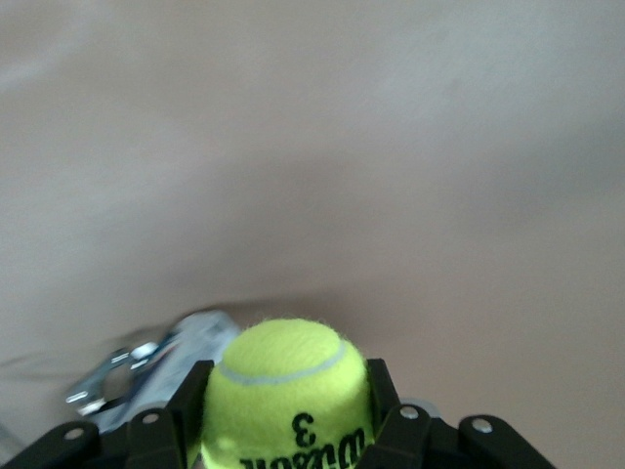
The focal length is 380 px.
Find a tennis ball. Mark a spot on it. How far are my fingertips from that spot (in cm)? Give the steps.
Where the fingertips would meet: pixel (289, 373), depth ≈ 16.4 cm
Tennis ball: pixel (287, 403), depth ≈ 12.0 cm
Ahead = object depth - fingertip depth = 12.0 - 16.4 = -4.4 cm
Right of the fingertips ≈ 0.2 cm
Down from the fingertips ≈ -0.7 cm
Straight-line distance = √(ahead² + right² + down²) = √((-4.4)² + 0.2² + (-0.7)²) = 4.5 cm
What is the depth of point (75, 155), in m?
0.393
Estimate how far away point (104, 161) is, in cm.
39.3
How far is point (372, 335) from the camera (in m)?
0.428
